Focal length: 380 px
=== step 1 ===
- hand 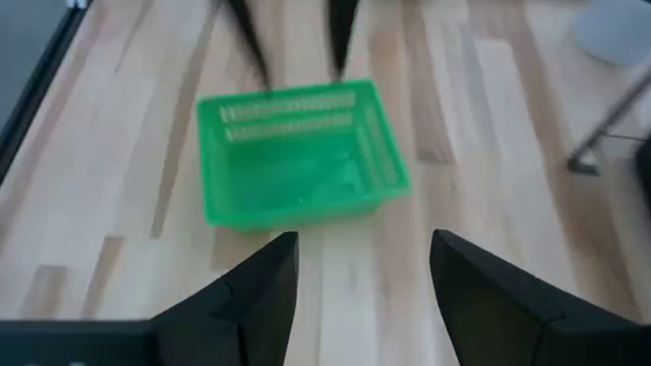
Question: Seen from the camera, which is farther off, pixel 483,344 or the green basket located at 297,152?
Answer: The green basket located at 297,152

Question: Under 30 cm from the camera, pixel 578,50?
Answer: No

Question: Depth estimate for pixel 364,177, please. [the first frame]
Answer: 35.2 cm

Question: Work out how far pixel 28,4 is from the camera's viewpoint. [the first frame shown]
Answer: 44.5 cm

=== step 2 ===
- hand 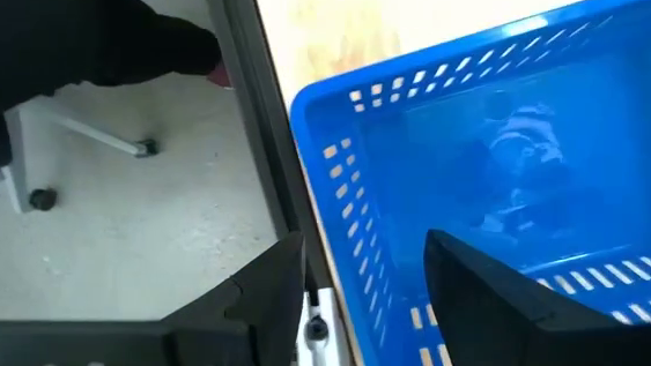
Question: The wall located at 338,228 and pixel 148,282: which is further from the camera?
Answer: Pixel 148,282

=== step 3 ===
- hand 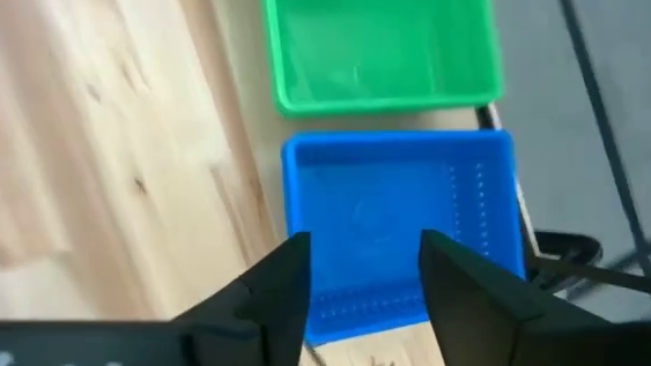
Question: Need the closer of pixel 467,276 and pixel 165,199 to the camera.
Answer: Pixel 467,276

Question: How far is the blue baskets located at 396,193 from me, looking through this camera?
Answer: 29.7 cm

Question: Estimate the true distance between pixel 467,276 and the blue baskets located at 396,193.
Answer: 22.3 cm

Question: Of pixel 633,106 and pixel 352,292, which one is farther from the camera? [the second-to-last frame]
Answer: Pixel 633,106

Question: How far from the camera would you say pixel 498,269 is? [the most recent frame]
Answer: 7.9 cm

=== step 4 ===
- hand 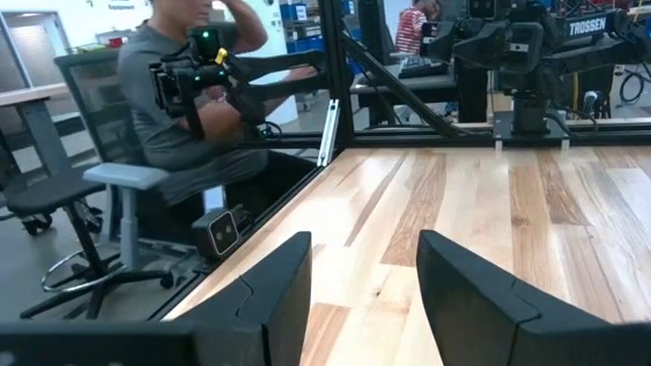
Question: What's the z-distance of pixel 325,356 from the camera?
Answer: 29.8 cm

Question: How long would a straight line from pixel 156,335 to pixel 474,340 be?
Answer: 6.0 cm

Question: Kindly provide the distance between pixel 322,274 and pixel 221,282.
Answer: 11.1 cm

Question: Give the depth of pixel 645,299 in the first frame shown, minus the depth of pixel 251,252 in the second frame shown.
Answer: -83.3 cm

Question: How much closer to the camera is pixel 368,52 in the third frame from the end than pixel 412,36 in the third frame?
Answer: 13.7 cm

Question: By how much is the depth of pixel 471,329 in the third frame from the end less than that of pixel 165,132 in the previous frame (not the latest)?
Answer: 21.1 cm

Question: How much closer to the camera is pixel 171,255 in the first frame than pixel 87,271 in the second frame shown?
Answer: 90.2 cm

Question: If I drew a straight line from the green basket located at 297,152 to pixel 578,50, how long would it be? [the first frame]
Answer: 39.1 cm

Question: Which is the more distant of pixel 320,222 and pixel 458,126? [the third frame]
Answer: Pixel 458,126

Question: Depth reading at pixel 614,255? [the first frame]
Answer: 33.2 cm

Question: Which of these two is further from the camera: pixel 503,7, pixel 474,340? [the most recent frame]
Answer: Pixel 503,7

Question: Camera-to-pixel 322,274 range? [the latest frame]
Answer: 40.0 cm

